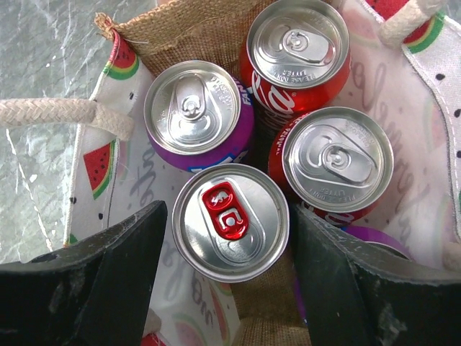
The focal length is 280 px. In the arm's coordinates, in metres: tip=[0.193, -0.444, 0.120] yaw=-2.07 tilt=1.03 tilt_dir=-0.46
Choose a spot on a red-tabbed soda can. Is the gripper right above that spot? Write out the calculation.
Red-tabbed soda can: at (230, 237)
Spot straight below the gripper: (232, 210)
Offset right in the image ≈ 0.002 m
Offset up in the image ≈ -0.012 m
Image right, in the arm's axes = (cos(yaw), sin(yaw)) = (cos(-2.07), sin(-2.07)) = (-0.479, -0.878)
Image up, in the arm's axes = (-sin(yaw), cos(yaw)) = (0.878, -0.479)
Move = offset right × image right + offset up × image up = 0.002 × (-0.479, -0.878) + (-0.012) × (0.878, -0.479) = (-0.011, 0.004) m
Goal = tip + move = (0.193, -0.444) + (-0.011, 0.004) = (0.182, -0.440) m
Distance to move = √((-0.011)² + 0.004²) = 0.012 m
Lined up (within 0.02 m)? 0.012 < 0.02, so yes
